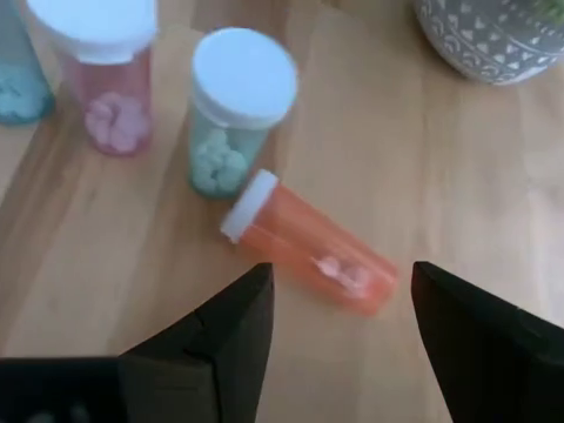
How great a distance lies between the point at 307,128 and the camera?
16.8cm

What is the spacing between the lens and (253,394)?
83 millimetres

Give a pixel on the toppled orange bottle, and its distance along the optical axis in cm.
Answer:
(311, 246), 13.9 cm

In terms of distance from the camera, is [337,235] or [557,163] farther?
[557,163]

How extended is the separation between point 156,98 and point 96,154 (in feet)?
0.107

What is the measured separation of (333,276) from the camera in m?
0.140

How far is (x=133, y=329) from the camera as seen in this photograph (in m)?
0.125

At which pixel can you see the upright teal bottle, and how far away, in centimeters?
[228,112], 9.1 centimeters

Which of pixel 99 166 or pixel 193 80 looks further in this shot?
pixel 99 166

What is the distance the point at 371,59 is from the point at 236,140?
0.406ft

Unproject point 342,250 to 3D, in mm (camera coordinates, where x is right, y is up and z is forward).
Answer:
(23, -15, 142)

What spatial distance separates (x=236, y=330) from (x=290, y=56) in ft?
0.474

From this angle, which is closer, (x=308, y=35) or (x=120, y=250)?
(x=120, y=250)

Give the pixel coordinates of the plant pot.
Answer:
(494, 34)

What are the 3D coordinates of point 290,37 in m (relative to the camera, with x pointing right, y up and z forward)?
(0.005, 0.083, 0.182)

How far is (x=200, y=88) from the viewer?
90 millimetres

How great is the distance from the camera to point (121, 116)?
0.123 m

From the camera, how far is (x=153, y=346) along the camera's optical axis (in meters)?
0.063

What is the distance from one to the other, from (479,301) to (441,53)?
166 mm

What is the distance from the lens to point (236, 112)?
91 millimetres
